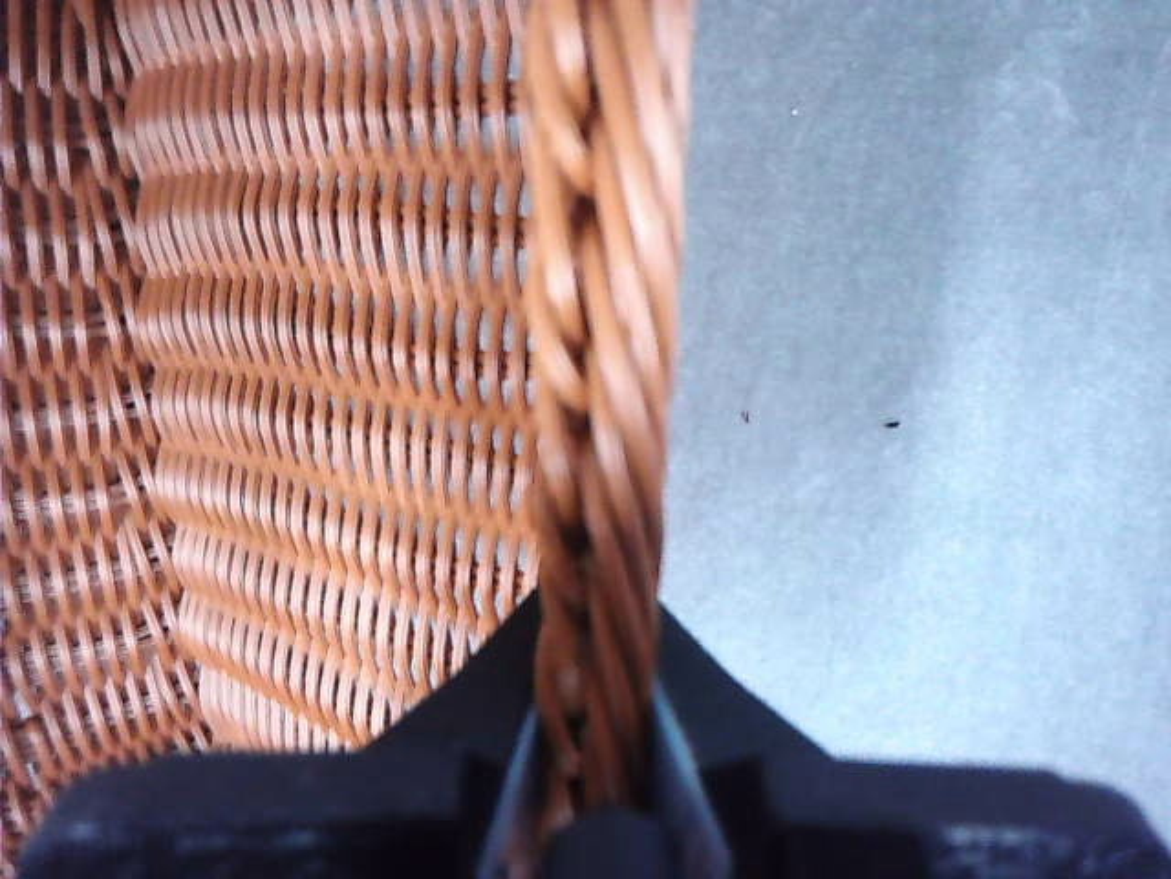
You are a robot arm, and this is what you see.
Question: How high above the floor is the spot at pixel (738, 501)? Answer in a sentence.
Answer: The spot at pixel (738, 501) is 0.0 cm above the floor.

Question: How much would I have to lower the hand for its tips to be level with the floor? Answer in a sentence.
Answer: The fingertips are 18.8 cm off the floor.

